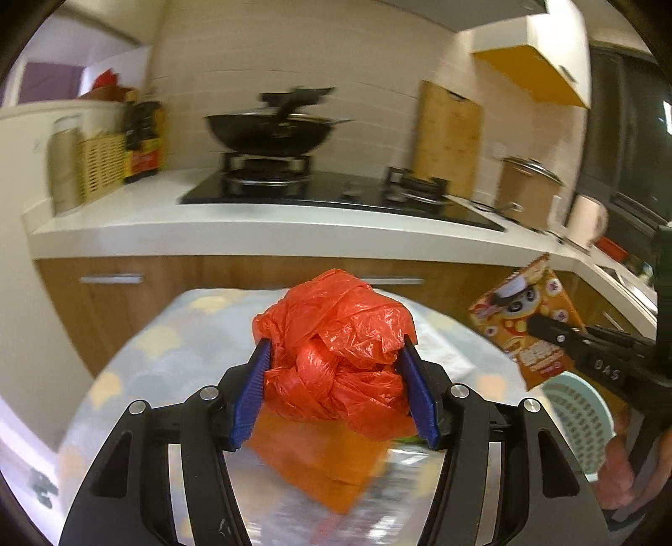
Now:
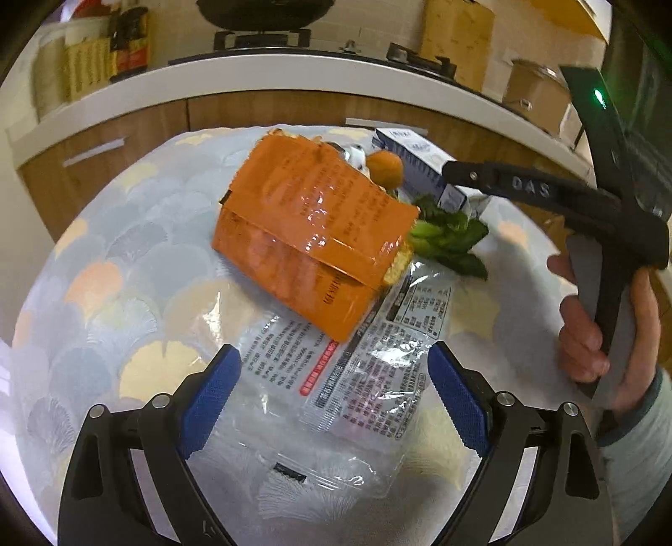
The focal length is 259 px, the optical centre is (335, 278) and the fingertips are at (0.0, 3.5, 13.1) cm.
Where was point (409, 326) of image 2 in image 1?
[389, 501]
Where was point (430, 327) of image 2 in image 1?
[400, 502]
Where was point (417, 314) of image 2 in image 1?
[394, 492]
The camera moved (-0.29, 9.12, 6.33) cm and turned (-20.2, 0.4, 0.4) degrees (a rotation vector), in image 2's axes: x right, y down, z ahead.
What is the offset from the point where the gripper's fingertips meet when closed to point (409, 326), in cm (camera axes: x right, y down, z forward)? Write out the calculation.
In image 1: (389, 501)
Lens distortion: too large to triangulate
Estimated depth ≈ 13.9 cm
Right of the camera ≈ 4.1 cm
Down from the camera ≈ 2.7 cm
Offset = (right, down, depth) − fingertips = (4.1, 2.7, 13.9) − (0.0, 3.5, 13.1) = (4.1, -0.8, 0.8) cm
Would closing now pinch that exact spot? maybe
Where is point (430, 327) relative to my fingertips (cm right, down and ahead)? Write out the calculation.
In image 1: (400, 502)
Lens distortion: too large to triangulate
Estimated depth ≈ 14.2 cm
Right of the camera ≈ 5.5 cm
Down from the camera ≈ 2.9 cm
Offset = (right, down, depth) − fingertips = (5.5, 2.9, 14.2) − (0.0, 3.5, 13.1) = (5.5, -0.6, 1.1) cm
Would closing now pinch that exact spot? no
